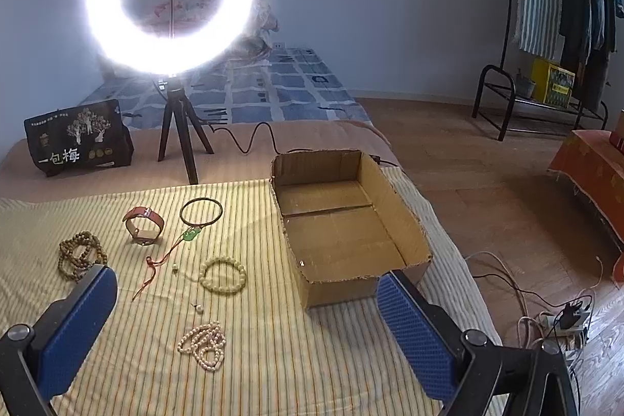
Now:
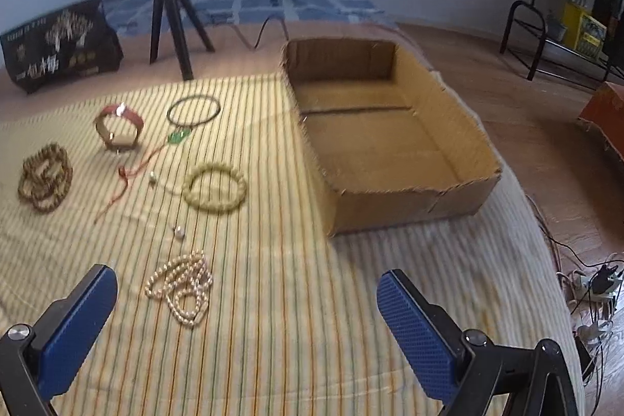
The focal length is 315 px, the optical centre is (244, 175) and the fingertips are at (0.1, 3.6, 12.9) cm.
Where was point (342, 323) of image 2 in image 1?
[315, 366]
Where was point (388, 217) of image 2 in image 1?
[347, 294]
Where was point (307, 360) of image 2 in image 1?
[293, 390]
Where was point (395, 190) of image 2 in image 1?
[348, 279]
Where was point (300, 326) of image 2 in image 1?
[286, 369]
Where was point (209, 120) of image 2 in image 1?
[214, 221]
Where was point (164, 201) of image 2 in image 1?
[185, 285]
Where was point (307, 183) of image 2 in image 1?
[289, 272]
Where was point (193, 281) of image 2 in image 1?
[212, 341]
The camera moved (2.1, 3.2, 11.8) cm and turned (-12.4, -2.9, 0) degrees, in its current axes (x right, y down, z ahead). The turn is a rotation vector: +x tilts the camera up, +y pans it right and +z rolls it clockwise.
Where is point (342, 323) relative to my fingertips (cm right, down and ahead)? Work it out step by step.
Match in image 1: (315, 366)
Lens distortion: too large to triangulate
Depth: about 20.2 cm
Right of the camera: about 7.1 cm
Down from the camera: about 10.7 cm
From the fingertips = (right, down, depth) - fingertips = (7.1, 10.7, 20.2) - (0.1, 3.6, 12.9) = (7.0, 7.1, 7.3) cm
Would closing now pinch that exact spot? no
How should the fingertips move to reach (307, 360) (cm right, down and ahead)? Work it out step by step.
Match in image 1: (293, 390)
Lens distortion: too large to triangulate
Depth: about 18.6 cm
Right of the camera: about 4.4 cm
Down from the camera: about 12.6 cm
From the fingertips = (right, down, depth) - fingertips = (4.4, 12.6, 18.6) - (0.1, 3.6, 12.9) = (4.3, 9.0, 5.7) cm
Would closing now pinch that exact spot? no
